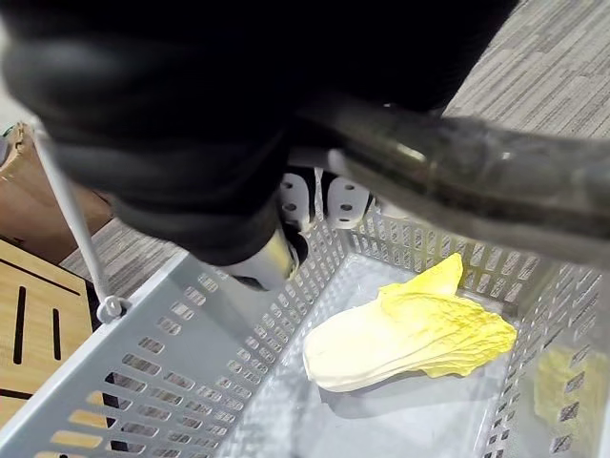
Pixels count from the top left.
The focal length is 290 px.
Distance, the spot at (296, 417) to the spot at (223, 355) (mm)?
105
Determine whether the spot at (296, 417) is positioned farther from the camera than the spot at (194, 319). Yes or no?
Yes
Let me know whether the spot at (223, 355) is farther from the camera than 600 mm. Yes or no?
No
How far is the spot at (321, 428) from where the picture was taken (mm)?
275
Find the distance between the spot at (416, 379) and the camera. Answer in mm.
270
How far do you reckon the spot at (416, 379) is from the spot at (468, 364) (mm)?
47
